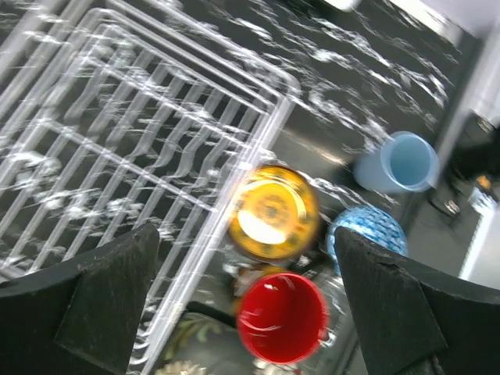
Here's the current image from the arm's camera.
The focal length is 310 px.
The camera is separated from the blue patterned bowl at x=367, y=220 by 17.6 inches.
Along the tool axis, the yellow patterned plate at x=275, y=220 sits beyond the tool tip by 7.5 inches.
Relative to the end effector, the blue patterned bowl falls on the right.
The left/right gap between the gripper fingers and the yellow patterned plate measures 1.5 inches right.
